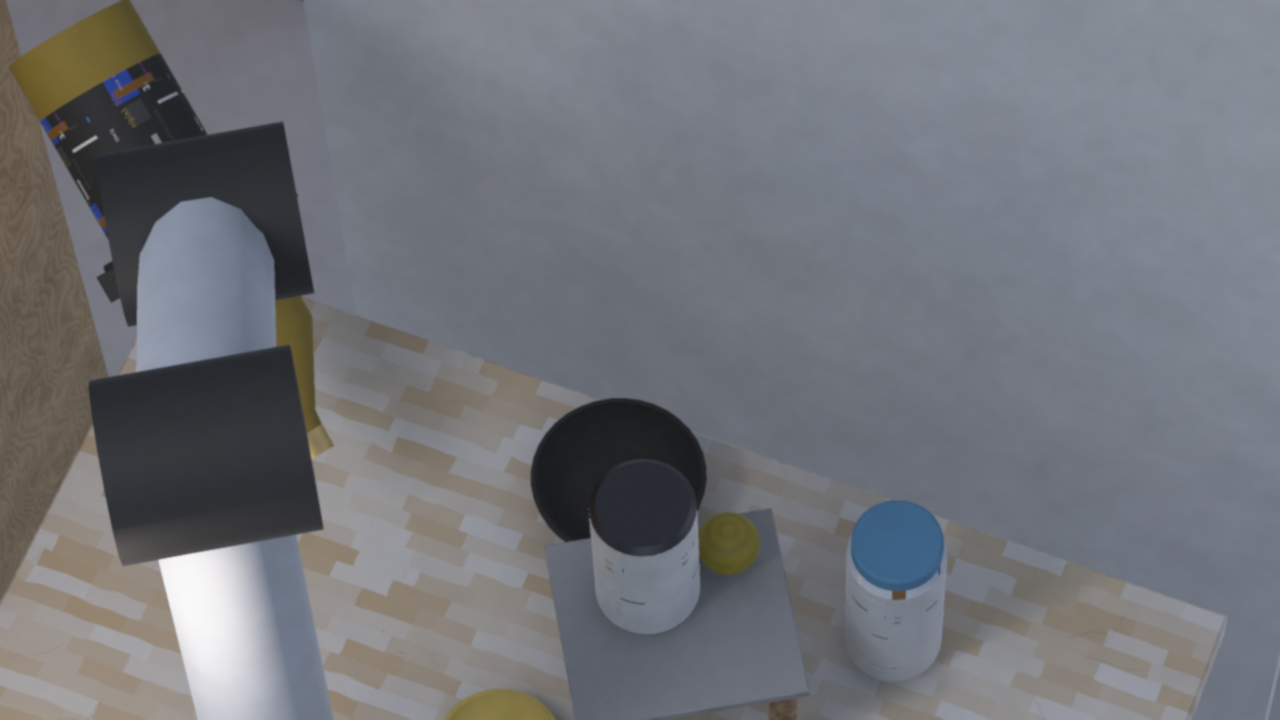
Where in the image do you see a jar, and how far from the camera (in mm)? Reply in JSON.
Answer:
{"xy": [895, 590], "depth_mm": 2905}

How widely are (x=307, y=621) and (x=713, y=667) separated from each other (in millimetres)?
421

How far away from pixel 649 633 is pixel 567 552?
80mm

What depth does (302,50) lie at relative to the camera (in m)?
4.226

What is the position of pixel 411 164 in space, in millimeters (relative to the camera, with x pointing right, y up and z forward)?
(-170, 145, 3460)

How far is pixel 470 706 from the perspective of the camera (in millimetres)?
3012

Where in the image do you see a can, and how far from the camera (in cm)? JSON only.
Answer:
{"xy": [645, 546], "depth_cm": 282.1}

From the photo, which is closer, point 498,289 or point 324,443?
point 324,443

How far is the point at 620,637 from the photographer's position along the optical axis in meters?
2.927

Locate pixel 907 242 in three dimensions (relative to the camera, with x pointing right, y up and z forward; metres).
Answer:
(0.188, 0.083, 3.268)

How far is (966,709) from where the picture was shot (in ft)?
9.892

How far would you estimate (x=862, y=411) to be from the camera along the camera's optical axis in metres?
3.517

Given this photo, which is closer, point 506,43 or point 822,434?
point 506,43

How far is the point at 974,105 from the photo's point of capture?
121.07 inches

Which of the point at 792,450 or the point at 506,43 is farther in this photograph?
the point at 792,450

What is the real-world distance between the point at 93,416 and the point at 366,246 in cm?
120.3

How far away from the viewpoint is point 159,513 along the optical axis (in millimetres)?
2410

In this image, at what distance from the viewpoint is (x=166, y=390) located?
2421 mm

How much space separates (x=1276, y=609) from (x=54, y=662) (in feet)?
3.254
